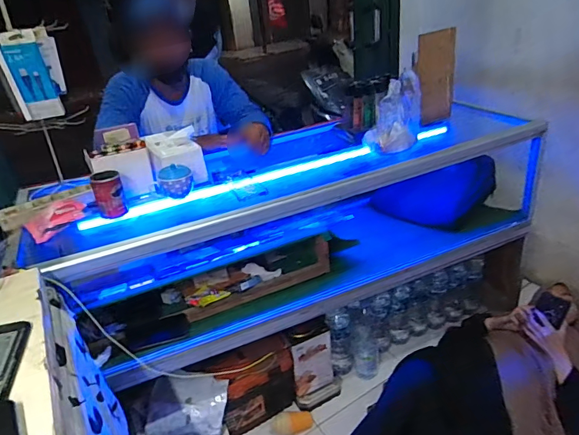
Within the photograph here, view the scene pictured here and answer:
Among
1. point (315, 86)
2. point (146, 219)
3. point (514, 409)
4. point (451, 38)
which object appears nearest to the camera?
point (146, 219)

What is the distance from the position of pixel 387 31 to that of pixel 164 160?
137.8 cm

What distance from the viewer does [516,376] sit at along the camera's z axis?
4.121ft

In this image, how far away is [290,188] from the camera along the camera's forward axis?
1.102m

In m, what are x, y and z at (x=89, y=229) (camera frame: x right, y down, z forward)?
(-0.504, 0.030, 1.051)

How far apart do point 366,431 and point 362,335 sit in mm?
417

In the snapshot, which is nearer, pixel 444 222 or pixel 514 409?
pixel 514 409

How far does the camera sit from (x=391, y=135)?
48.60 inches

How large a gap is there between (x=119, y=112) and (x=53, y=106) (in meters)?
0.439

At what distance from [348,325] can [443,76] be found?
926 mm

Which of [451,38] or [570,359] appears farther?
[451,38]

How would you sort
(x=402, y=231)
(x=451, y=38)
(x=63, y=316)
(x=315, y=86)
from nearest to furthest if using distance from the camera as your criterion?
(x=63, y=316) → (x=451, y=38) → (x=402, y=231) → (x=315, y=86)

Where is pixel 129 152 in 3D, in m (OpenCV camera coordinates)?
(-0.411, -0.166, 1.075)

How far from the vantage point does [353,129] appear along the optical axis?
4.537 feet

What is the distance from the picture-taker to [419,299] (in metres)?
1.661

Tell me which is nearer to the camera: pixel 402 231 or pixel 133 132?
pixel 133 132

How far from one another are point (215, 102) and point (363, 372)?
112.7 cm

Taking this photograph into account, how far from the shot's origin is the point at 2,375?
0.511 meters

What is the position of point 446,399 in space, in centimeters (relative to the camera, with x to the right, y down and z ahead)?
(45.1, 52.4, 121.7)

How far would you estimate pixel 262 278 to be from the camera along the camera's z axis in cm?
134.1

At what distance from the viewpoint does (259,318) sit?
1274 millimetres

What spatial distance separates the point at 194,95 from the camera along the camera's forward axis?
5.070 ft

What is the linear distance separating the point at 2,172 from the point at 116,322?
0.574 m
